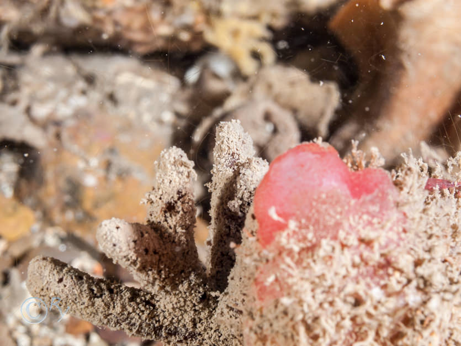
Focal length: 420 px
sensor-to-point at (408, 227) distance (centimetres)	2.5
the red sea squirt body camera depth (centimetres)	2.4
the point at (280, 263) / the red sea squirt body at (319, 193) distance (centimetres)	0.5
the sand-covered sponge branch at (103, 300) depth value (centimetres)	3.4
the point at (280, 263) camera range (centimetres)	2.5
viewer distance to the point at (329, 273) (centimetres)	2.4
